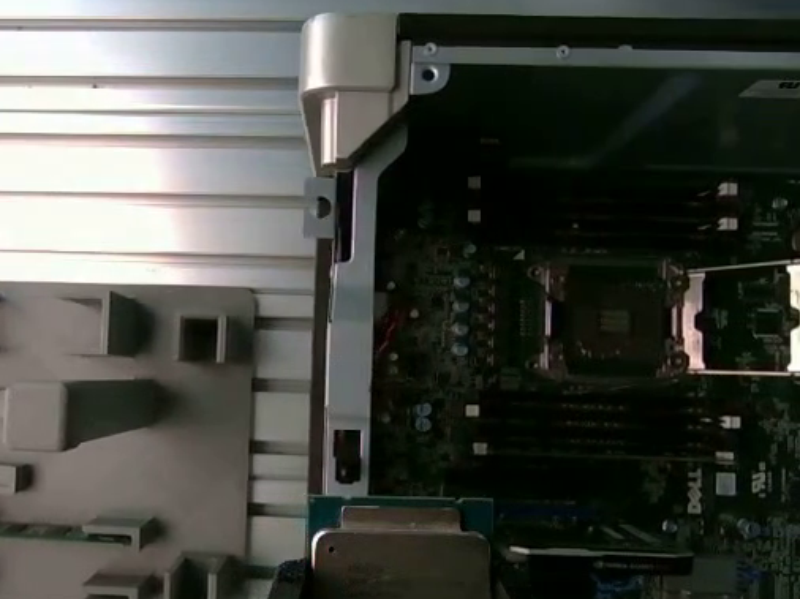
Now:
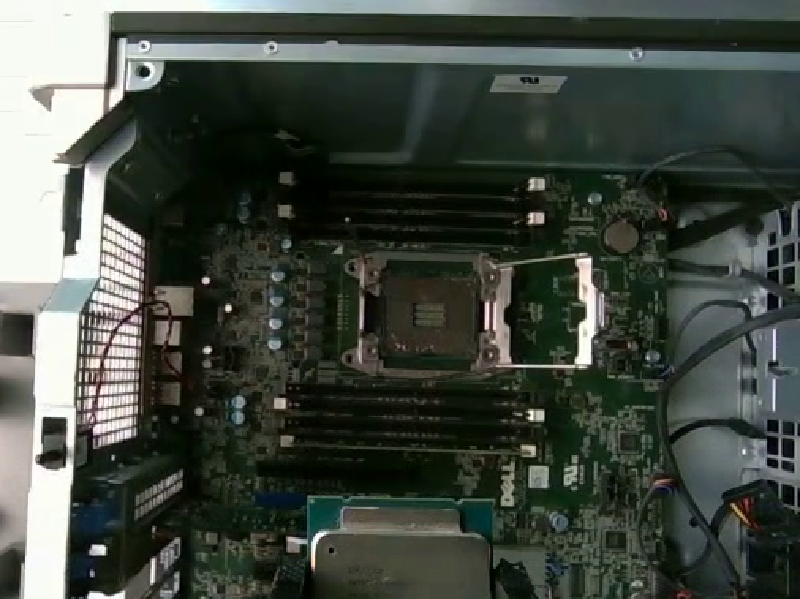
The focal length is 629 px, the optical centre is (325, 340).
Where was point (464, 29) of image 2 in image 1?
[761, 33]
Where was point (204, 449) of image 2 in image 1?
[387, 456]
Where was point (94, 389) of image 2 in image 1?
hidden
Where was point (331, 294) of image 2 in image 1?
[514, 300]
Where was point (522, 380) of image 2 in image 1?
[707, 386]
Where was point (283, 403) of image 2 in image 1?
[476, 411]
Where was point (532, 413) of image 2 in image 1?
[727, 419]
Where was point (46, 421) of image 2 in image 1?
[339, 433]
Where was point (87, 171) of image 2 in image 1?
[356, 176]
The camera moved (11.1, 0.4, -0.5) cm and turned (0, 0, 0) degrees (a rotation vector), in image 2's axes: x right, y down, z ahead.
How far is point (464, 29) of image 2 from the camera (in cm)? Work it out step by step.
In image 1: (761, 33)
Lens distortion: small
Corrected for the turn = (761, 33) rotated by (0, 0, 0) degrees = (761, 33)
Disparity in x = 761 - 464 = 297 px
Pixels from centre = 761 - 325 = 436 px
Depth = (focal length * move right - pixels from centre * move ahead) / disparity = (629 * 11.1 - 436 * (-0.5)) / 297 = (6981.9 - (-218)) / 297 = 7199.9 / 297 = 24.2 cm
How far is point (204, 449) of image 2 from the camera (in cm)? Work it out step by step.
In image 1: (387, 456)
Lens distortion: small
Corrected for the turn = (387, 456) rotated by (0, 0, 0) degrees = (387, 456)
Disparity in x = 387 - 204 = 183 px
Pixels from centre = 387 - 325 = 62 px
Depth = (focal length * move right - pixels from centre * move ahead) / disparity = (629 * 11.1 - 62 * (-0.5)) / 183 = (6981.9 - (-31)) / 183 = 7012.9 / 183 = 38.3 cm
